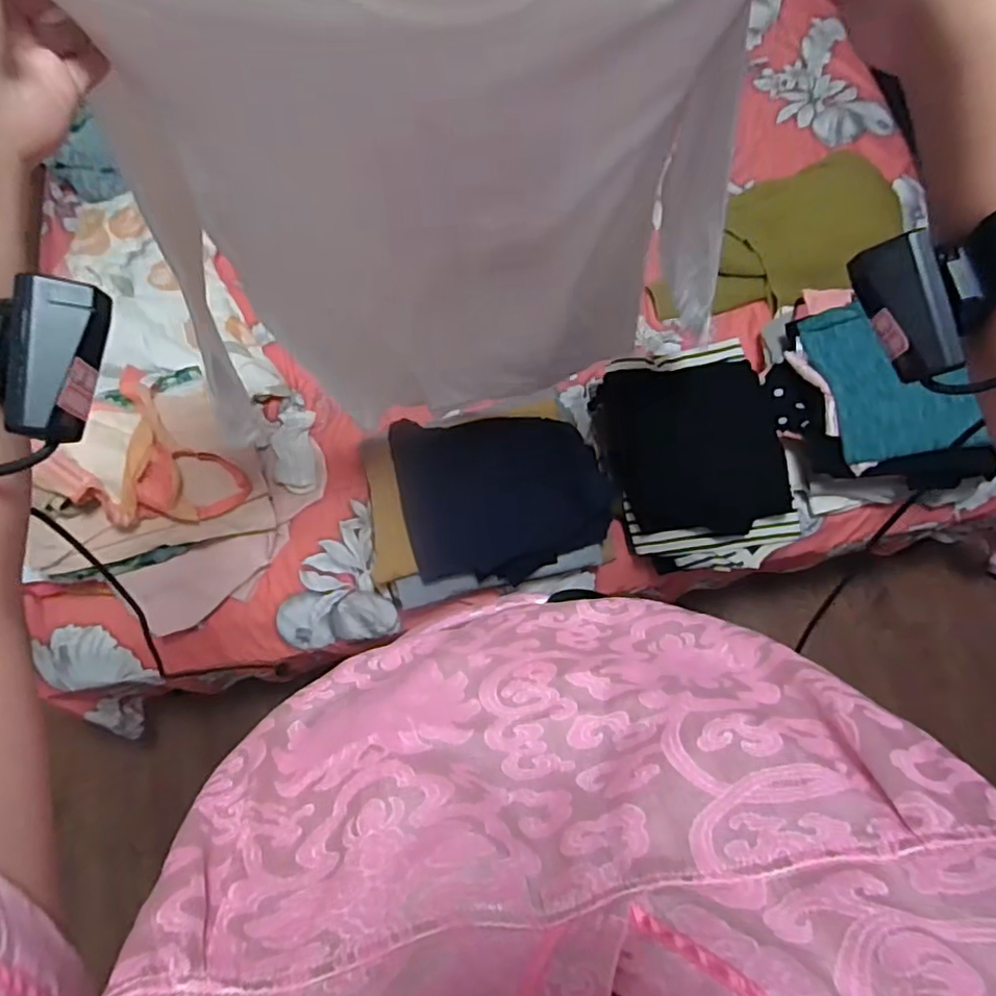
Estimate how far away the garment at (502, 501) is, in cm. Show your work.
Endpoints: (400, 501), (614, 501)
True size ≈ 33.6 cm
Apparent size = 614 - 400 = 214 px
Focal length ≈ 620 px
Distance = focal length * true size / apparent size = 620 * 33.6 / 214 = 97.3 cm
